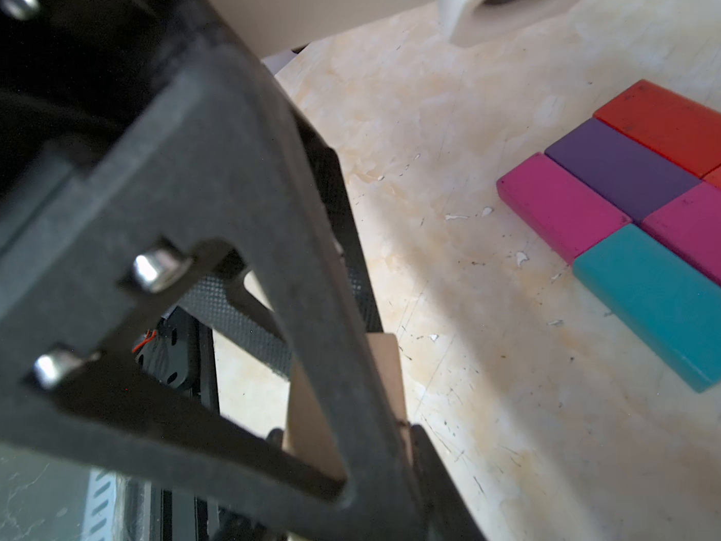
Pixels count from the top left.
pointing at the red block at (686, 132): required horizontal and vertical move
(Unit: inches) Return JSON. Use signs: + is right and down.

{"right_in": 6.3, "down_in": -2.4}

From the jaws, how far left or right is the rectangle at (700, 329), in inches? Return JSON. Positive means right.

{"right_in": 5.2}

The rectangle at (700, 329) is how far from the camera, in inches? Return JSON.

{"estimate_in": 5.0}

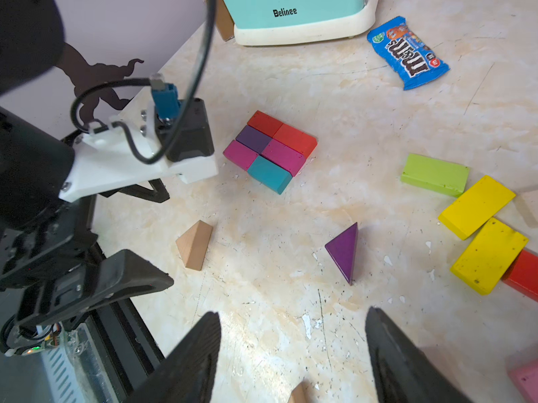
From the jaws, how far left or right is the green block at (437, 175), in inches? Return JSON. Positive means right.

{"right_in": 6.1}

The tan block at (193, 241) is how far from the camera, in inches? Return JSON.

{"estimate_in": 11.4}

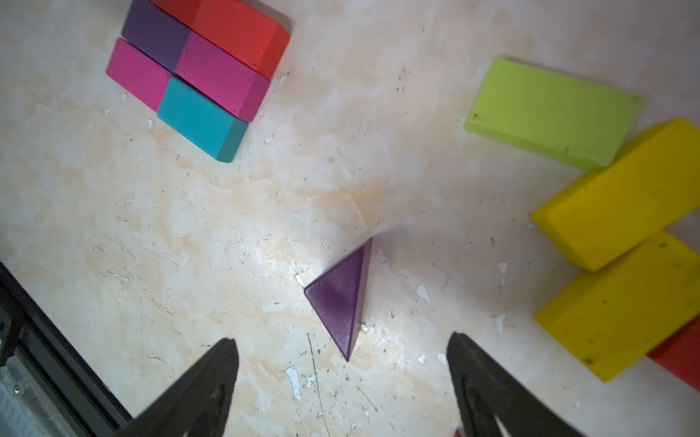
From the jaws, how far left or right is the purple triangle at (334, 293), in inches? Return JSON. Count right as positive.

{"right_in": -0.2}

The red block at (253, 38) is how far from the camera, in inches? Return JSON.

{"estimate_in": 5.9}

